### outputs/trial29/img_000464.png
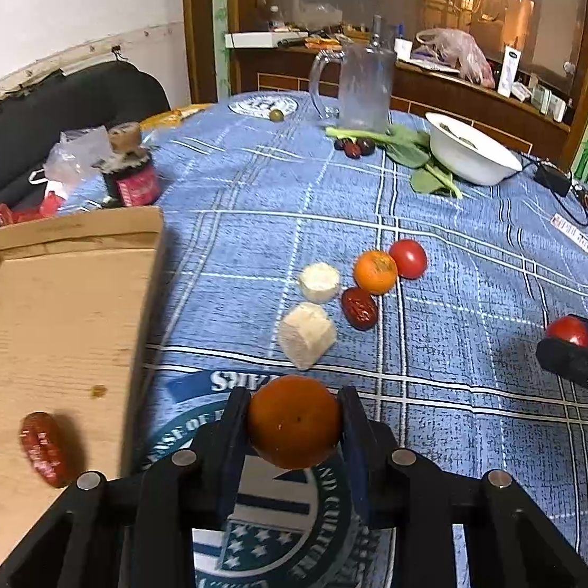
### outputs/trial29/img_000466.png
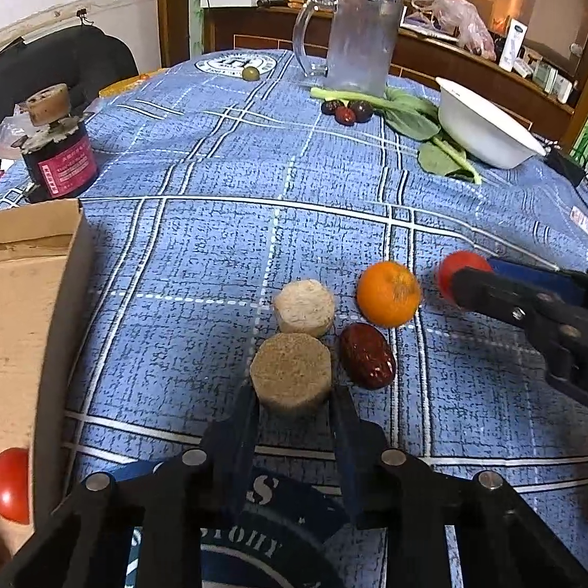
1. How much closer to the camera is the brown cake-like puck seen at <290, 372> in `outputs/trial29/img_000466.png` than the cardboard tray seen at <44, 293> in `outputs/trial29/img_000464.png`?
100 mm
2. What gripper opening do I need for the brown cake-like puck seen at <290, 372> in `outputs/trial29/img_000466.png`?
around 29 mm
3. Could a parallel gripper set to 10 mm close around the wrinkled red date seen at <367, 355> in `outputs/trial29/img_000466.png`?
no
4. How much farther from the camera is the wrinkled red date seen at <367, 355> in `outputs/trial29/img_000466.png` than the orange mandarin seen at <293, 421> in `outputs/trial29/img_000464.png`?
35 mm
